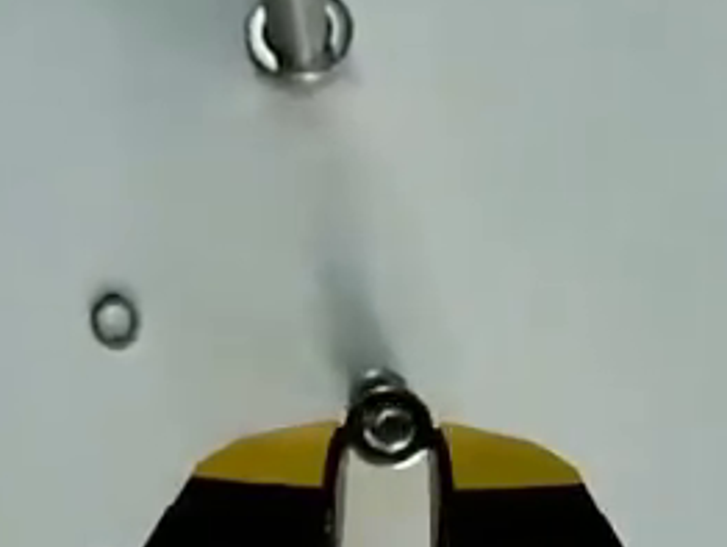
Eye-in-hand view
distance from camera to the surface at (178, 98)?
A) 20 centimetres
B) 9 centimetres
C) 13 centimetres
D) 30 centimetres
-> A)
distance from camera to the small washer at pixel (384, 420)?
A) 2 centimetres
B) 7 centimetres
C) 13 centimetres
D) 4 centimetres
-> C)
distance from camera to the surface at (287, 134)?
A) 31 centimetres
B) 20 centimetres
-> B)
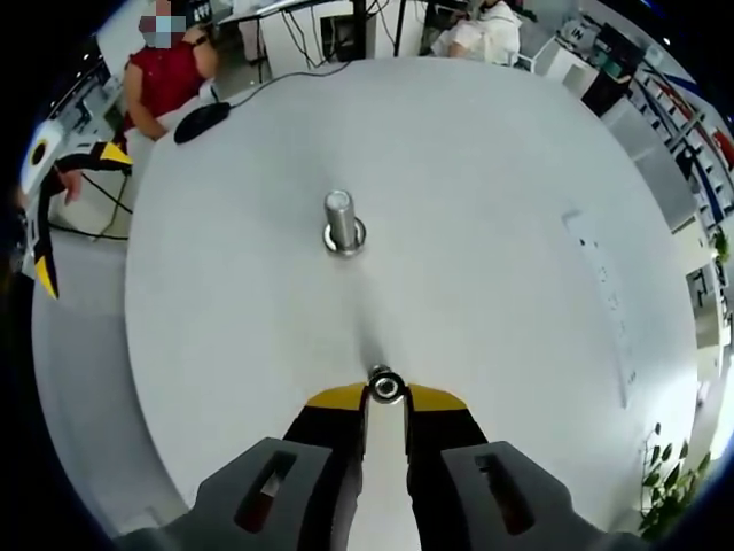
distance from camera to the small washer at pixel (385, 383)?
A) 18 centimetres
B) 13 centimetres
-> B)
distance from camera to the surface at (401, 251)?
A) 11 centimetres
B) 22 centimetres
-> B)
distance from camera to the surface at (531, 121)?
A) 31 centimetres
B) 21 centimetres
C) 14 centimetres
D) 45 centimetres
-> A)
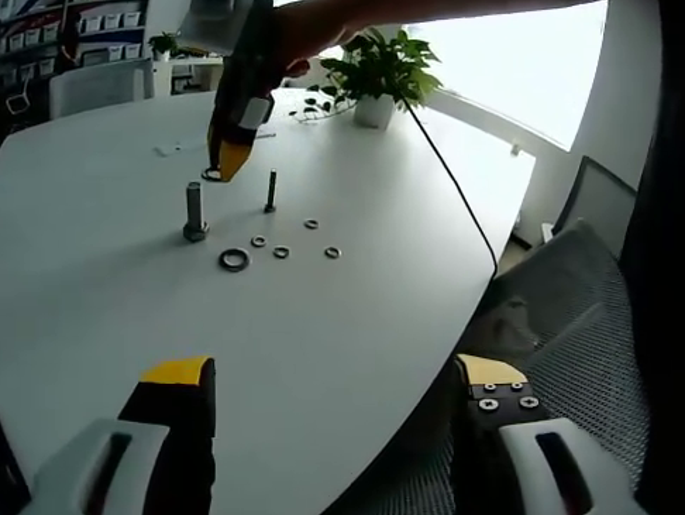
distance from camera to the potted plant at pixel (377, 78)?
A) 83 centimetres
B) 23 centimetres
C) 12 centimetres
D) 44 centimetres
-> A)
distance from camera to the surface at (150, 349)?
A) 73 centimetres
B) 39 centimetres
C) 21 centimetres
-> C)
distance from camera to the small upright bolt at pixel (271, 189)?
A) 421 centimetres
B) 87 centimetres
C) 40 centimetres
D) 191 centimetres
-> C)
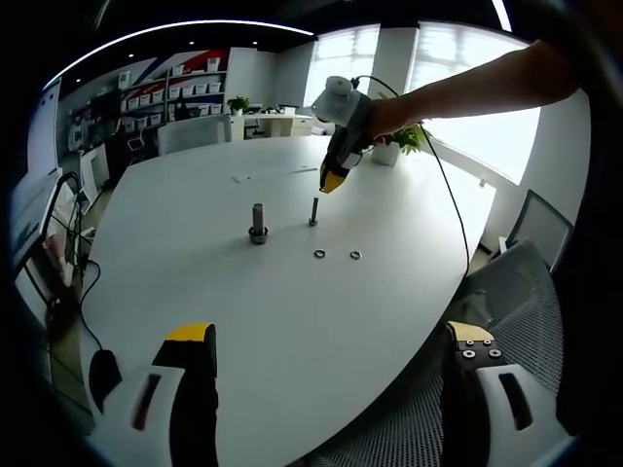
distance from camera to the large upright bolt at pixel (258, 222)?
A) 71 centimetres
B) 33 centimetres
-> B)
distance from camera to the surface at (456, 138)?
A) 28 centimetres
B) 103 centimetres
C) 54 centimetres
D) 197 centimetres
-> D)
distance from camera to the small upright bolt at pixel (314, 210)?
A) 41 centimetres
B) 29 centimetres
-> A)
